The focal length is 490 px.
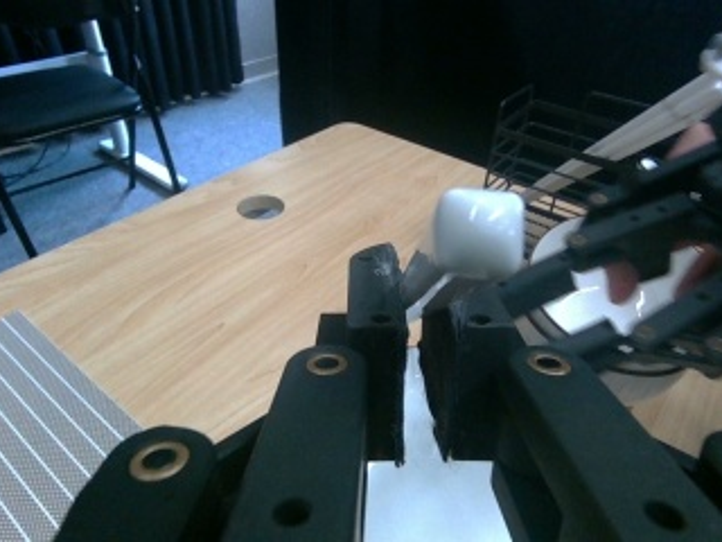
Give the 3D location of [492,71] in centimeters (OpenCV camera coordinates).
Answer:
(36.5, -55.2, 135.0)

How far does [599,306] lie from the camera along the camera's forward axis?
1.005ft

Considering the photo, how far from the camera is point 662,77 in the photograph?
3.566 ft

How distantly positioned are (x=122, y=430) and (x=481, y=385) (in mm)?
295

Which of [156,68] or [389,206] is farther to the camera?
[156,68]

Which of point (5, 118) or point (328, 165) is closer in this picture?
point (328, 165)

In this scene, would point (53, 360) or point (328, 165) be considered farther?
point (328, 165)

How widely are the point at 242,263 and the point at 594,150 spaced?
30.2cm

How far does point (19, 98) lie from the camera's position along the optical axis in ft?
3.984

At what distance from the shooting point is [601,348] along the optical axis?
0.588 feet

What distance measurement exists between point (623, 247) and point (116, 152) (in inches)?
78.32

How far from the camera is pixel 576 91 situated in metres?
1.225

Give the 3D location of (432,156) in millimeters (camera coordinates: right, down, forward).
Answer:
(92, -147, 634)

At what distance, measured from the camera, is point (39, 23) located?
114.0cm

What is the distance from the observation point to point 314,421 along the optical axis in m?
0.061

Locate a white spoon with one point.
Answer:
[477, 233]

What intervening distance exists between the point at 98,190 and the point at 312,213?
4.826 feet

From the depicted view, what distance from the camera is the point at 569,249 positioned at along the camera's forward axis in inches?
8.09
